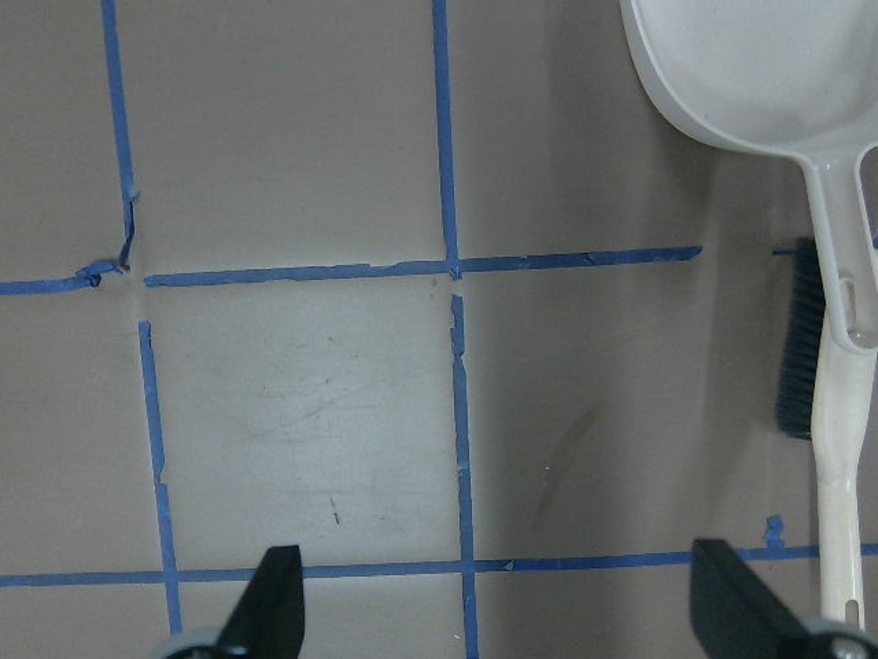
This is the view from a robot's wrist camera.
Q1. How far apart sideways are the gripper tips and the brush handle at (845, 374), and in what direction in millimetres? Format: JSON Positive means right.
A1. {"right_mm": 256}

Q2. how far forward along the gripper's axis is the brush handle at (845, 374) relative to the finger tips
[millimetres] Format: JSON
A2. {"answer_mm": 269}

